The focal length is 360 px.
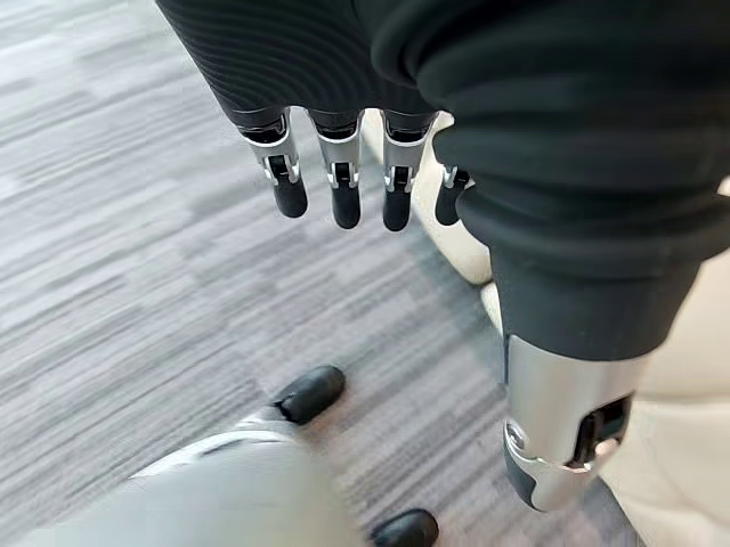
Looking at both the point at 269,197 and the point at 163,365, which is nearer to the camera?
the point at 163,365

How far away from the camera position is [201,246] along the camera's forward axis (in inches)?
24.31

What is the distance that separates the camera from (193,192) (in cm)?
64.4

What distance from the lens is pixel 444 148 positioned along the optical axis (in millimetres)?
64

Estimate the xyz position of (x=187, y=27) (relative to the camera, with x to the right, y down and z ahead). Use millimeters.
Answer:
(-34, -50, 66)

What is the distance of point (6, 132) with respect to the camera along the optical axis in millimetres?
626

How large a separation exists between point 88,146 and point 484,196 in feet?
2.709

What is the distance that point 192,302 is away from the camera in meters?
0.589

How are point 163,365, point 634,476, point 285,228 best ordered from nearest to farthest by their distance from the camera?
point 634,476
point 163,365
point 285,228

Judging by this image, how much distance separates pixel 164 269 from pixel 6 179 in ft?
1.044

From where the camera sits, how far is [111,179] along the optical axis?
63.0 centimetres

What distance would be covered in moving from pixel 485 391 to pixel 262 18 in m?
0.640

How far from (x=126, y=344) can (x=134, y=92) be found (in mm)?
497

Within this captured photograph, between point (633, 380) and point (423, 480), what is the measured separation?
575mm

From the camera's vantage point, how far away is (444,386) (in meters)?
0.613

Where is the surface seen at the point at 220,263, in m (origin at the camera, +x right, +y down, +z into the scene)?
(-0.262, -0.051, 0.614)

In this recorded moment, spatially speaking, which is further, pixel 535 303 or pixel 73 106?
pixel 73 106

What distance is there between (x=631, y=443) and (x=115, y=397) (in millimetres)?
718

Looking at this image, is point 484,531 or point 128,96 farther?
point 128,96

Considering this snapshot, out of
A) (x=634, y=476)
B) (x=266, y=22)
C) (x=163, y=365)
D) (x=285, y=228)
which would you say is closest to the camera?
(x=266, y=22)

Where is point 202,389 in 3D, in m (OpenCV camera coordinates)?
(-0.264, 0.149, 0.554)

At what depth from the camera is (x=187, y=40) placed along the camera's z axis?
0.072m

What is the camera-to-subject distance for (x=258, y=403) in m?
0.561
